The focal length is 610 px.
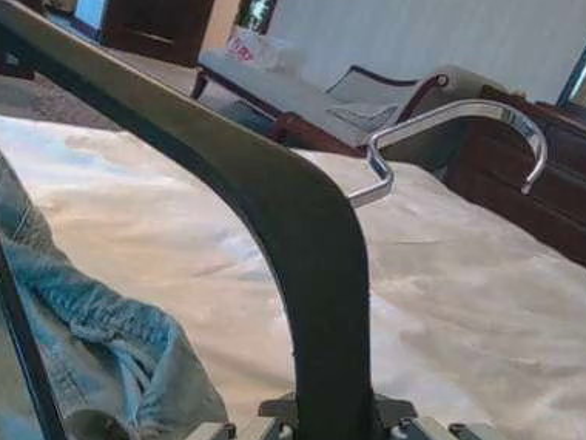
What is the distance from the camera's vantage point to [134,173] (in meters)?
0.916

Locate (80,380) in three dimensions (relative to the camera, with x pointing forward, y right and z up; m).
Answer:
(0.486, -0.174, -0.131)

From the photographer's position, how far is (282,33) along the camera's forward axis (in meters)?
4.715

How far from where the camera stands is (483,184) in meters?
3.156

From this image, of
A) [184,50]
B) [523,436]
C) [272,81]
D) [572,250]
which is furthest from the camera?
[184,50]

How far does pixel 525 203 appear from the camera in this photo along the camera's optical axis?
300.6 centimetres

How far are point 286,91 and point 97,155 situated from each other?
295.1 centimetres

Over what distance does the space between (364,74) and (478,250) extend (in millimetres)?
3071

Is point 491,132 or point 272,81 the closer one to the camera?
point 491,132

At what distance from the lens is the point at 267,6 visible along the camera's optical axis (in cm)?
485.6

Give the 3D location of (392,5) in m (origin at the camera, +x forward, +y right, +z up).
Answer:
(4.080, 0.655, 1.402)

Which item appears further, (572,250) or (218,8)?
(218,8)

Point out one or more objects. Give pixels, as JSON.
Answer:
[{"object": "curved metal hook", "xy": [488, 108]}, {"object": "black clothes hanger", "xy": [282, 201]}]

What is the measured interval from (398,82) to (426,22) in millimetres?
402

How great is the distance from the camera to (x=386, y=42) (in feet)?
13.499

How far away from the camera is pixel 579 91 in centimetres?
326.0

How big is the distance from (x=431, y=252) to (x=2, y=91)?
2.819 metres

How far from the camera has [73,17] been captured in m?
5.150
